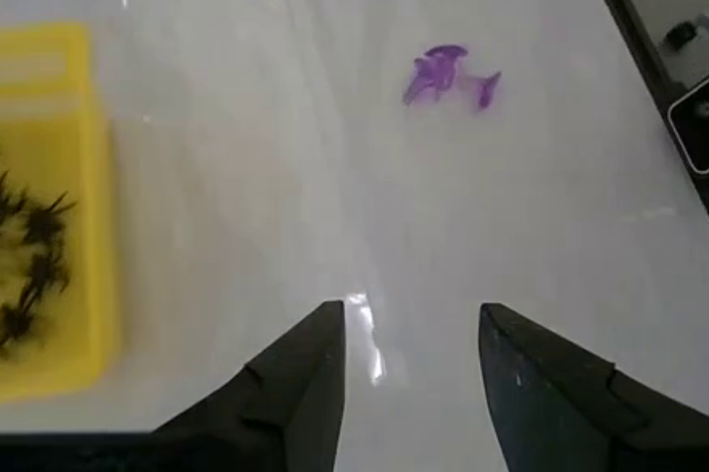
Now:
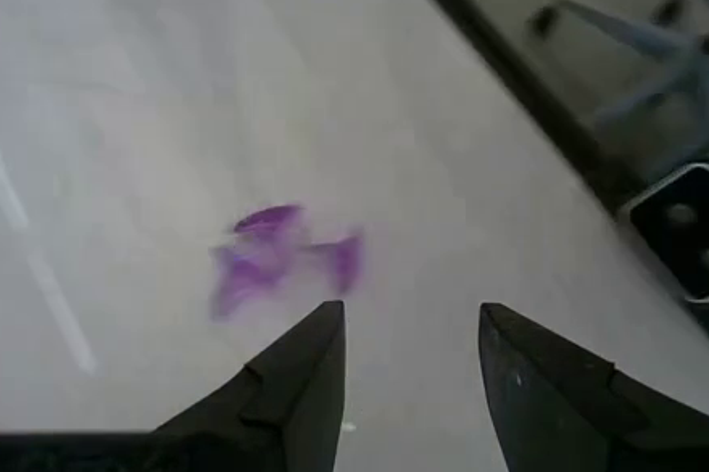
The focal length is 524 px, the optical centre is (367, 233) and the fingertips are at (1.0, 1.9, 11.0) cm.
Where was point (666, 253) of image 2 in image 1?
[689, 138]
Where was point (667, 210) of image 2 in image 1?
[696, 106]
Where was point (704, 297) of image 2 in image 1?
[705, 169]
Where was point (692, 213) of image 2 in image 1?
out of view
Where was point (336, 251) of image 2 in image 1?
[480, 84]
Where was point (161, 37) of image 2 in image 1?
out of view
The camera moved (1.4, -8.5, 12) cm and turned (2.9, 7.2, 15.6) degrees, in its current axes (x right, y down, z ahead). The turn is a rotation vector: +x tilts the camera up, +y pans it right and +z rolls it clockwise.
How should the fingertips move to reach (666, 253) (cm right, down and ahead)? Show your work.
Same point in image 1: (689, 138)
Lens distortion: small
Corrected for the turn = (689, 138) rotated by (-2.9, -7.2, -15.6) degrees = (572, 101)
Shift in y = 101 - 253 = -152 px
Pixels from centre = 101 - 233 = -132 px
Depth = (focal length * move down - pixels from centre * move ahead) / shift = (524 * (-8.5) - (-132) * 12) / (-152) = (-4454 - (-1584)) / (-152) = -2870 / (-152) = 18.9 cm
Right of the camera = (x - centre x) * depth / focal length = (666 - 367) * 18.9 / 524 = 10.8 cm
Down from the camera = (y - centre y) * depth / focal length = (253 - 233) * 18.9 / 524 = 0.7 cm
From the fingertips = (right, down, depth) - fingertips = (10.8, 0.7, 18.9) - (1.0, 1.9, 11.0) = (9.8, -1.2, 7.9) cm
Between the fingers? no
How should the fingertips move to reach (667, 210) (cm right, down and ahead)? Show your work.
Same point in image 1: (696, 106)
Lens distortion: small
Corrected for the turn = (696, 106) rotated by (-2.9, -7.2, -15.6) degrees = (569, 72)
Shift in y = 72 - 210 = -138 px
Pixels from centre = 72 - 233 = -161 px
Depth = (focal length * move down - pixels from centre * move ahead) / shift = (524 * (-8.5) - (-161) * 12) / (-138) = (-4454 - (-1932)) / (-138) = -2522 / (-138) = 18.3 cm
Right of the camera = (x - centre x) * depth / focal length = (667 - 367) * 18.3 / 524 = 10.5 cm
Down from the camera = (y - centre y) * depth / focal length = (210 - 233) * 18.3 / 524 = -0.8 cm
From the fingertips = (right, down, depth) - fingertips = (10.5, -0.8, 18.3) - (1.0, 1.9, 11.0) = (9.5, -2.7, 7.3) cm
Between the fingers? no
